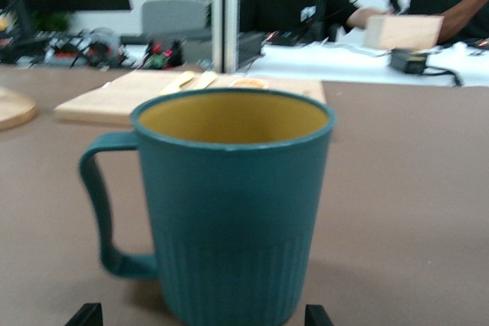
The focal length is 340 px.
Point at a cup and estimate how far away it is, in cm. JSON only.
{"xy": [235, 217], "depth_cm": 12.5}
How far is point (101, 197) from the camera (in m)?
0.162
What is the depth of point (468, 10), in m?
1.409
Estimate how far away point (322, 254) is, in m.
0.212
